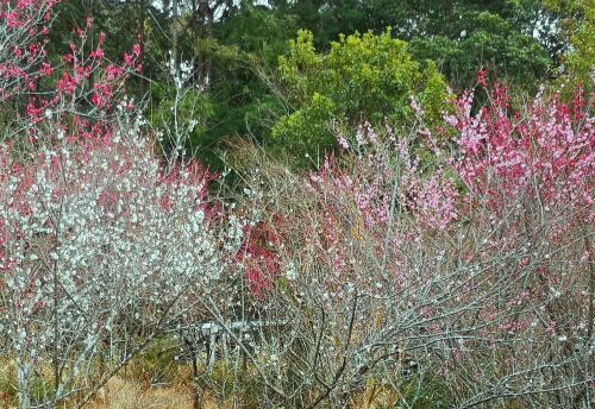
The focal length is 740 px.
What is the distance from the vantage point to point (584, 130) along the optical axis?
6183 millimetres

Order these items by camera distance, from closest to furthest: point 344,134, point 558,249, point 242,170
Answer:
point 558,249 → point 344,134 → point 242,170

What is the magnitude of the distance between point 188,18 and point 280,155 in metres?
6.83

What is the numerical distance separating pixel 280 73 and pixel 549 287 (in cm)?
1225

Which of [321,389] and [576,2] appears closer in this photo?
[321,389]

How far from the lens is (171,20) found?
58.8 ft

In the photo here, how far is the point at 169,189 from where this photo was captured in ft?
24.7

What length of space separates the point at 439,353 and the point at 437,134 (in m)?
6.67

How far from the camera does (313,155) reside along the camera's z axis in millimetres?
12184

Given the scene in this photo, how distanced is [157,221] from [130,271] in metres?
0.64

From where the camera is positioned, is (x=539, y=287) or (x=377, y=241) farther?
(x=377, y=241)

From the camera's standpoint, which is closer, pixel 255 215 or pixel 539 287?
pixel 539 287

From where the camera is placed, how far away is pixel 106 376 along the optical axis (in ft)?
14.2

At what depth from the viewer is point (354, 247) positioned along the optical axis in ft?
15.9

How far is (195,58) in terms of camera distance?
17.5 meters

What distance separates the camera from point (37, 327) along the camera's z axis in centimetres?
588

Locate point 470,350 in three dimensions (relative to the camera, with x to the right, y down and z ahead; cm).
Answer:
(100, 84, 425)

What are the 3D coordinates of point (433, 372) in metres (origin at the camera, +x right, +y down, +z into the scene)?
(1.04, 1.29, 5.62)

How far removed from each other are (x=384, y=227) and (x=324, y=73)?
6.68 m

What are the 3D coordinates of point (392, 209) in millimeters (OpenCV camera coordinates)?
(495, 28, 3868)

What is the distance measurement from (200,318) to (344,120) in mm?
5813

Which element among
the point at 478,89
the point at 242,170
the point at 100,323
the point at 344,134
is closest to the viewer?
the point at 100,323

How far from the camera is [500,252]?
13.2ft
